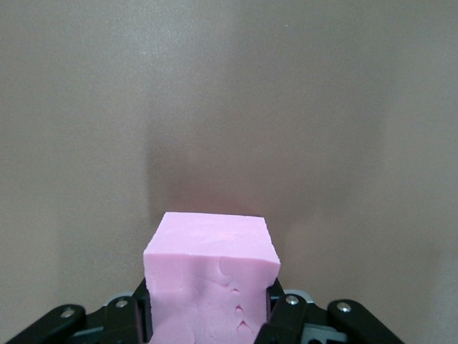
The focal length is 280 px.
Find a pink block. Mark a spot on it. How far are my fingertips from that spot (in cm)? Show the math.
Where the fingertips would meet: at (212, 274), depth ≈ 16.4 cm
Pink block: at (212, 264), depth ≈ 11.7 cm
Ahead = object depth − fingertip depth = 11.7 − 16.4 = -4.7 cm
Right of the fingertips ≈ 0.3 cm
Down from the fingertips ≈ -2.1 cm
Total distance = √(ahead² + right² + down²) = √((-4.7)² + 0.3² + (-2.1)²) = 5.2 cm
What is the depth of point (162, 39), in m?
0.161
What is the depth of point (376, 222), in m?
0.185
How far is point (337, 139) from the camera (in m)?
0.175
